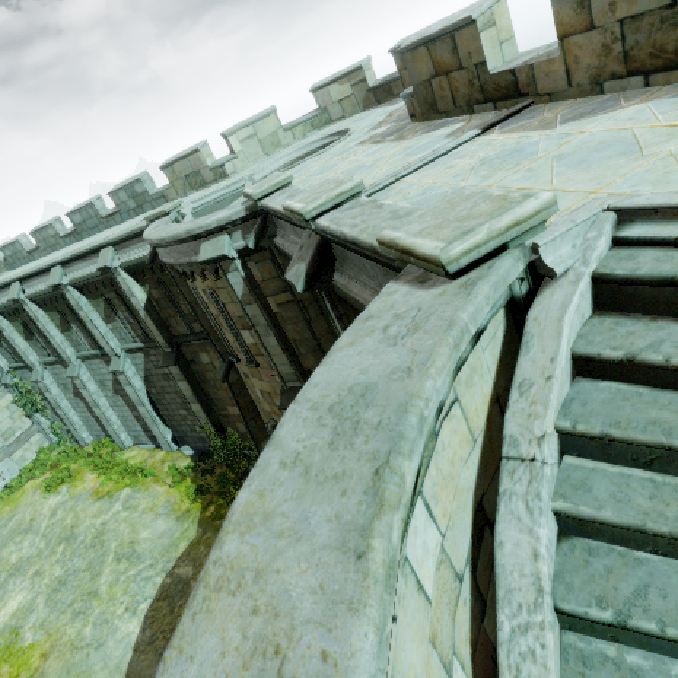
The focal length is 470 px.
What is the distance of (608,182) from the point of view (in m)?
3.89

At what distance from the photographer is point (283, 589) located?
1.80m

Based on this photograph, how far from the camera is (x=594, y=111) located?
557 centimetres

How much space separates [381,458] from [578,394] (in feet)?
5.56

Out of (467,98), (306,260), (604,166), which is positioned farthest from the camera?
(467,98)

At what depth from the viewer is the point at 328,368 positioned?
297 cm

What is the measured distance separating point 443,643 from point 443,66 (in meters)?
8.57

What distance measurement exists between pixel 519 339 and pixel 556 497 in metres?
1.14

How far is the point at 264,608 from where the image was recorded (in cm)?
176

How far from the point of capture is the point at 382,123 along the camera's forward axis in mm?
11959

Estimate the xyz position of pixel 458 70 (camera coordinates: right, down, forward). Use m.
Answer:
(1.98, -4.55, 7.92)

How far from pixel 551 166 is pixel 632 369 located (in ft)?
8.12

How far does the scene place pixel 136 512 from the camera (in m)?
19.0

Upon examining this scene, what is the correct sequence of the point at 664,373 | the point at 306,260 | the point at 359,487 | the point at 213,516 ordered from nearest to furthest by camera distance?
1. the point at 359,487
2. the point at 664,373
3. the point at 306,260
4. the point at 213,516

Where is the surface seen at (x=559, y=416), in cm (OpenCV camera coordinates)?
(135, 47, 311)

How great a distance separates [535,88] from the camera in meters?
6.78

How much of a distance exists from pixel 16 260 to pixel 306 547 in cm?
3020

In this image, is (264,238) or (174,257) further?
(174,257)

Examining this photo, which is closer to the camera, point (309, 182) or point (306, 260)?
point (306, 260)

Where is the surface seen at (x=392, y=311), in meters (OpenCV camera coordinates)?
(0.35, -0.20, 3.25)

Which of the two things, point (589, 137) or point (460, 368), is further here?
point (589, 137)

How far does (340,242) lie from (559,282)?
282 centimetres

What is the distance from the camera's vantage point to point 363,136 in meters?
11.4
